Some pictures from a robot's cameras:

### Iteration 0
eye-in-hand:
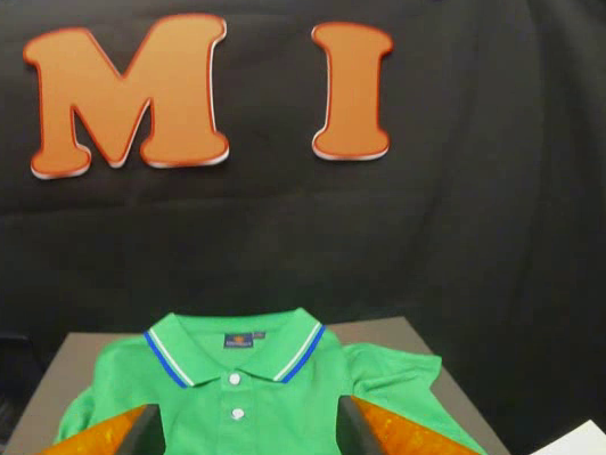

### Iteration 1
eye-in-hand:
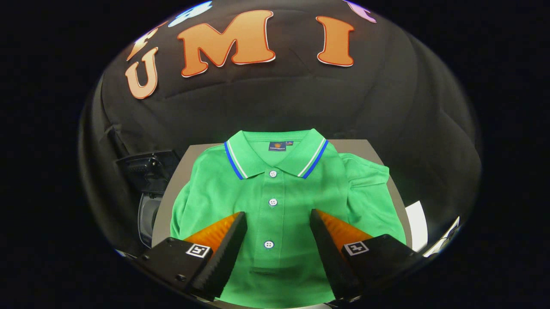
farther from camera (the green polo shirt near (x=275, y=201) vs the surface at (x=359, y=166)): The surface at (x=359, y=166)
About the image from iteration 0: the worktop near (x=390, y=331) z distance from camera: 15 inches

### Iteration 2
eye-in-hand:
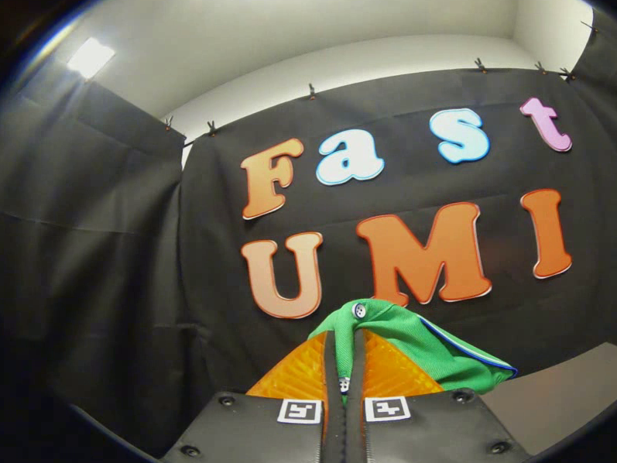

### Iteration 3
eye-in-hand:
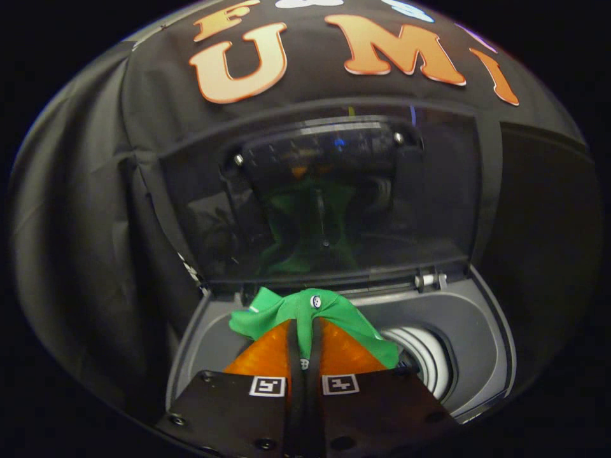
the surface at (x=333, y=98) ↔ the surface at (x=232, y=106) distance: 11 inches

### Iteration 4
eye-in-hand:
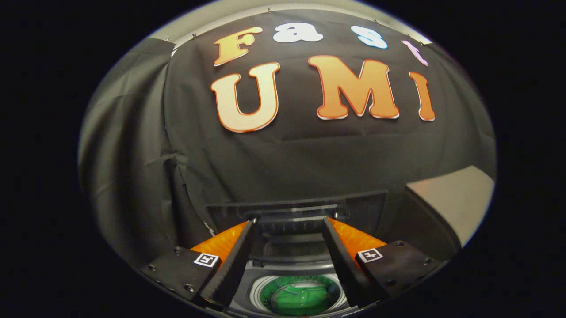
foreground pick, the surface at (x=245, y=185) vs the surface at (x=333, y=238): The surface at (x=333, y=238)
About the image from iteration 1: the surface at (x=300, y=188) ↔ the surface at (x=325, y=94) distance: 22 inches
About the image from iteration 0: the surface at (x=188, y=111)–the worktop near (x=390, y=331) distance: 21 inches
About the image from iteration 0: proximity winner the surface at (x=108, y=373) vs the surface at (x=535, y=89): The surface at (x=108, y=373)
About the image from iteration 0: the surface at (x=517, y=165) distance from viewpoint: 33 inches
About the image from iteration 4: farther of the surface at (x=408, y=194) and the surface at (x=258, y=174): The surface at (x=258, y=174)
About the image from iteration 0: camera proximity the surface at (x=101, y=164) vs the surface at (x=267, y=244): The surface at (x=101, y=164)
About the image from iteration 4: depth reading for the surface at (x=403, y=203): 10 inches
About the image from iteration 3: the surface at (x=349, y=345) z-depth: 4 inches
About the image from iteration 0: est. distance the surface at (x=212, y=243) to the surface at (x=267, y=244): 4 inches
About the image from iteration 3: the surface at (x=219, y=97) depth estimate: 18 inches
